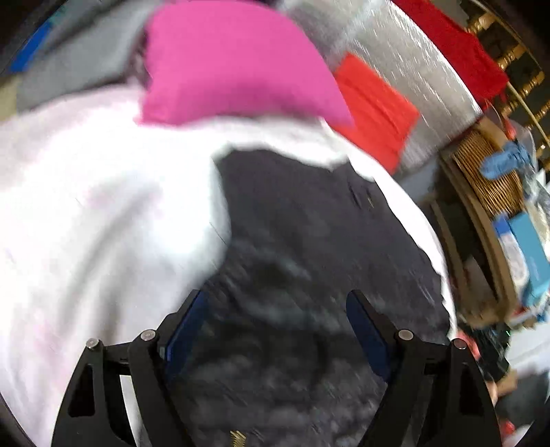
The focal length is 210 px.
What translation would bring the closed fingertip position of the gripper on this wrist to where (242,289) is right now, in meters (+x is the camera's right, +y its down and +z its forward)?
(-0.026, 0.008, 0.034)

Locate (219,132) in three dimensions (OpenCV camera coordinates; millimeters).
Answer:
(-82, -152, 275)

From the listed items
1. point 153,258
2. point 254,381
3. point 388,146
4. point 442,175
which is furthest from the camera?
point 442,175

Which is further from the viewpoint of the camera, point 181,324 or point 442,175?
point 442,175

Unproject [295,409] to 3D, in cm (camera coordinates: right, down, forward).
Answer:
(1.7, 14.7, 13.4)

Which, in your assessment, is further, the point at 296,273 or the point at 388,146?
the point at 388,146

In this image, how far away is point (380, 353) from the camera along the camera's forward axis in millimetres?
67

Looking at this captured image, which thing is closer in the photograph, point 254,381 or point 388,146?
point 254,381

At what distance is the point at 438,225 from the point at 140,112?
4.158 feet

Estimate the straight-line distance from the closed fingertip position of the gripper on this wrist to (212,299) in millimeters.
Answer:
53

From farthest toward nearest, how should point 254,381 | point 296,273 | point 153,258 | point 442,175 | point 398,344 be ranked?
point 442,175
point 296,273
point 153,258
point 254,381
point 398,344

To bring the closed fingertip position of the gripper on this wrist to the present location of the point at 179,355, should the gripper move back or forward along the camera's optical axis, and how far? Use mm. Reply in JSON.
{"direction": "back", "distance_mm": 58}

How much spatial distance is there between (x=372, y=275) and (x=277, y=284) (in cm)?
15.1

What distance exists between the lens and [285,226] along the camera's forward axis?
225mm

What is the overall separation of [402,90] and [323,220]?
0.833 metres

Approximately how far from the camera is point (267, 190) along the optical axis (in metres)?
0.232

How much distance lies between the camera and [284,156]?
0.963ft

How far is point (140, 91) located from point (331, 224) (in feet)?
1.267

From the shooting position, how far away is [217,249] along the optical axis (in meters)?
0.195

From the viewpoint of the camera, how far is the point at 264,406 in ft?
0.415

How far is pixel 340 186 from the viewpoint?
1.083 feet

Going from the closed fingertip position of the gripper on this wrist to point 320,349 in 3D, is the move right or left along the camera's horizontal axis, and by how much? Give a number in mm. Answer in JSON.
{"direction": "right", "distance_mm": 43}

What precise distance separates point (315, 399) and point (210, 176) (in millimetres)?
257

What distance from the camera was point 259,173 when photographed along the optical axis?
236mm

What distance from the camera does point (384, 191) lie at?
503 millimetres

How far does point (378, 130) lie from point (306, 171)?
1.756 ft

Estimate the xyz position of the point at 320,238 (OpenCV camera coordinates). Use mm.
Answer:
(53, 3, 247)
